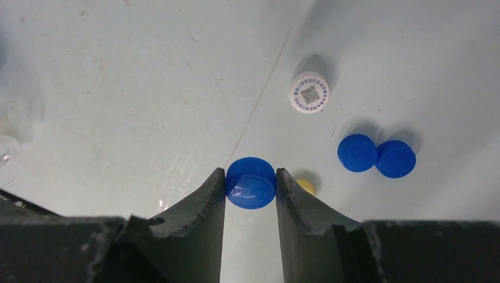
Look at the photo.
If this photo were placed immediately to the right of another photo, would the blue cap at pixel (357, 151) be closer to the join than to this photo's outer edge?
no
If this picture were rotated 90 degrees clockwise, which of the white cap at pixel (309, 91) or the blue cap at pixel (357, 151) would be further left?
the blue cap
